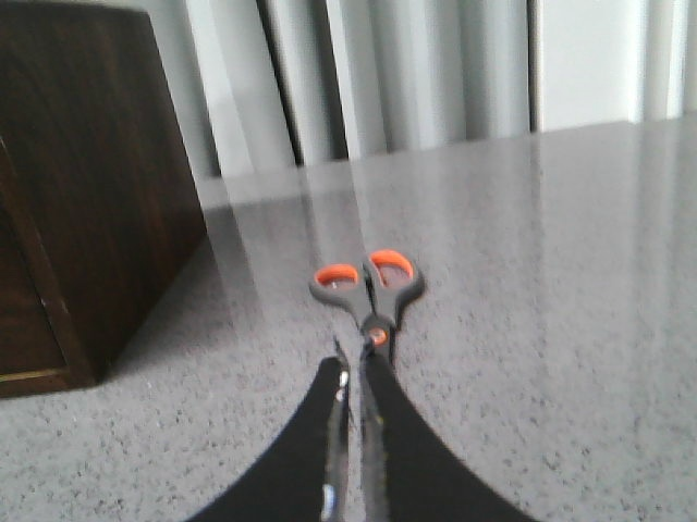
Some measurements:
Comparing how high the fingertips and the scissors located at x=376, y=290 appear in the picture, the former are lower.
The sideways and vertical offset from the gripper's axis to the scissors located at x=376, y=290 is 2 cm to the right and 8 cm down.
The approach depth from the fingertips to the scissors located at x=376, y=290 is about 22 cm.
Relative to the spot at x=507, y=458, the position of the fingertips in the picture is higher.
